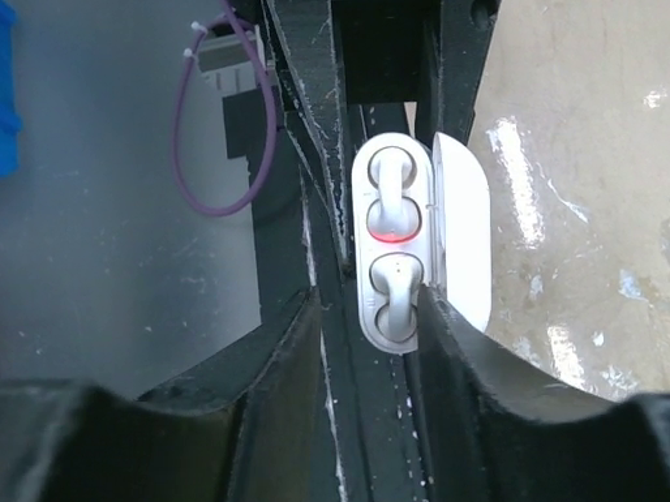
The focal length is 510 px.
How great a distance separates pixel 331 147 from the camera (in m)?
0.15

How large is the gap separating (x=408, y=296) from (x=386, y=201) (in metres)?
0.03

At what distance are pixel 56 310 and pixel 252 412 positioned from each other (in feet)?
1.54

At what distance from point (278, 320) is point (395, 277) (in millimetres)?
45

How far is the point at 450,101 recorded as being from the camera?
14.7cm

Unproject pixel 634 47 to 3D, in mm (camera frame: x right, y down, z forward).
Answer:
(260, -177, 419)

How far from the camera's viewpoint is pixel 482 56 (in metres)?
0.14

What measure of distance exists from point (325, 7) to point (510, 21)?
38.0 centimetres

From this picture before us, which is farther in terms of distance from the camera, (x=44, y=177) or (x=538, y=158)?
(x=44, y=177)

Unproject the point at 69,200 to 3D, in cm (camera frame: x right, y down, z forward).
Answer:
(-25.2, -4.9, 50.4)

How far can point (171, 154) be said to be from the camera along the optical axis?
19.21 inches

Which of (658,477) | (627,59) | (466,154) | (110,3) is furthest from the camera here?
(110,3)

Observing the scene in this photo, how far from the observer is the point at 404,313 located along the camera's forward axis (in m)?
0.15

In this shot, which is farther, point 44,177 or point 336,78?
point 44,177

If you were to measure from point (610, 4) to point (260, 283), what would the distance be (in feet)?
1.30

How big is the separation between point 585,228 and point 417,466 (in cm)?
22.4

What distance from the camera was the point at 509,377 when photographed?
7.9 centimetres

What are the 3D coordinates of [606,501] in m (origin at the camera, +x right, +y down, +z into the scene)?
(0.020, 0.019, 0.037)

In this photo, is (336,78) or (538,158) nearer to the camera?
(336,78)

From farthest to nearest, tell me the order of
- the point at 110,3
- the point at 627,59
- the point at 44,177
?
the point at 110,3 > the point at 44,177 > the point at 627,59

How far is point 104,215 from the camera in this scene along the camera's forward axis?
49.0 cm

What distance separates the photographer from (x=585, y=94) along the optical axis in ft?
1.37

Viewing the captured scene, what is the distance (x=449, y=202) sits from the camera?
138 millimetres
